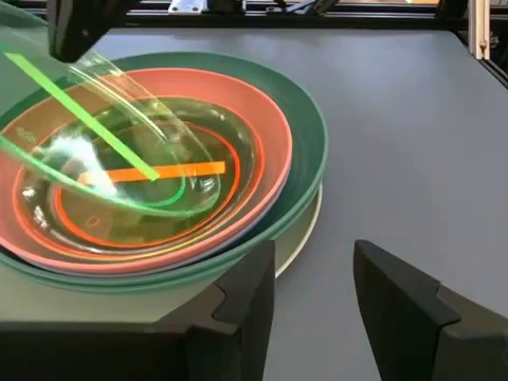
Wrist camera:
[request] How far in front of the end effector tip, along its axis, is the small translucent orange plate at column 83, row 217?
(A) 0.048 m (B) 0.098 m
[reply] B
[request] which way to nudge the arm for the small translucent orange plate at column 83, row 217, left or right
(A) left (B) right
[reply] A
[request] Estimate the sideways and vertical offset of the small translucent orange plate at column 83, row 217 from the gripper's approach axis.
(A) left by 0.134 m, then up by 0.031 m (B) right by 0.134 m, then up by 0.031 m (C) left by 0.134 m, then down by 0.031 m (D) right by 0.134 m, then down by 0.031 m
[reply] C
